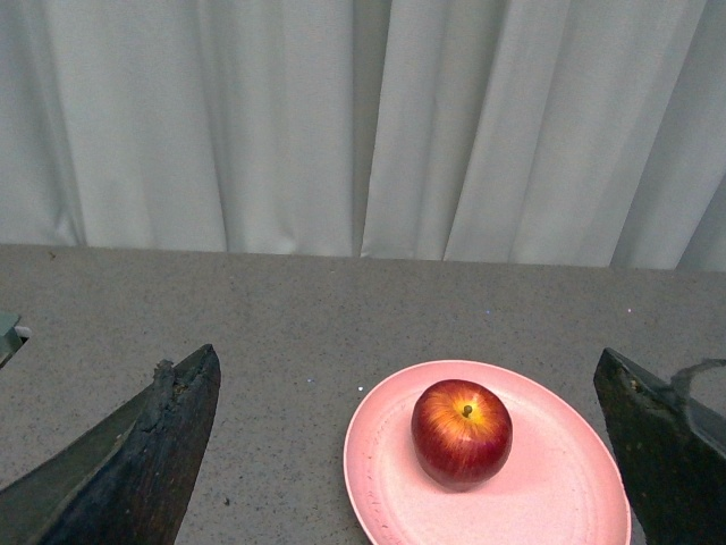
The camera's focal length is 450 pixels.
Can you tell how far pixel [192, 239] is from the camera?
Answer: 26.2 inches
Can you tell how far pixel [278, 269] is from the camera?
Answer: 25.4 inches
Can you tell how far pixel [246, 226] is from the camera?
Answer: 26.3 inches
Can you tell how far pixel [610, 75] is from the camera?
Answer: 21.8 inches
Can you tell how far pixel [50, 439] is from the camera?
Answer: 15.6 inches
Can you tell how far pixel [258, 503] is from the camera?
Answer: 14.1 inches
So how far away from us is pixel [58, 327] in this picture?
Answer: 20.5 inches
